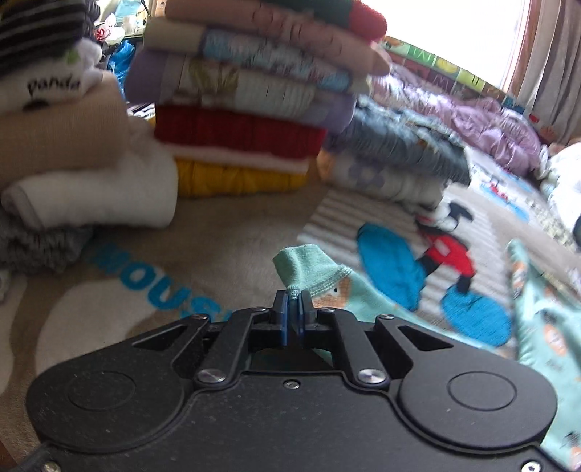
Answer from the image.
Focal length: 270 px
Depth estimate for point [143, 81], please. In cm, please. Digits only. 16.8
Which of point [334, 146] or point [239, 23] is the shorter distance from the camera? point [239, 23]
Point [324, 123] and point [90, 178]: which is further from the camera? point [324, 123]
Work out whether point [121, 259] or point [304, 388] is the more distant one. point [121, 259]
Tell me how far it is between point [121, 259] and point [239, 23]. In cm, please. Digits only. 21.0
